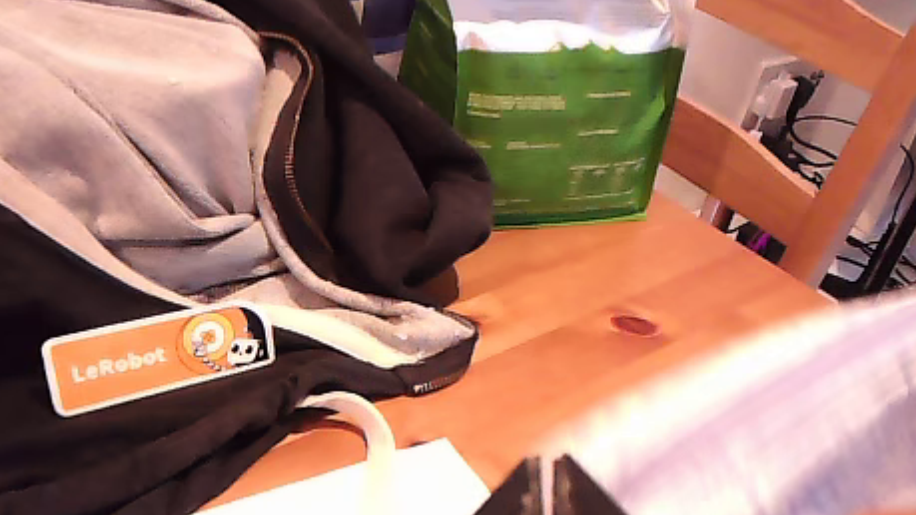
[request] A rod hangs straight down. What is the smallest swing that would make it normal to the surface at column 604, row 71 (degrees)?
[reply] ~86 deg
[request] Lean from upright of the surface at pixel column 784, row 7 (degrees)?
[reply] ~9 deg
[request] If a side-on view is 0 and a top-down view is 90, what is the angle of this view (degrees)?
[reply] ~33 deg
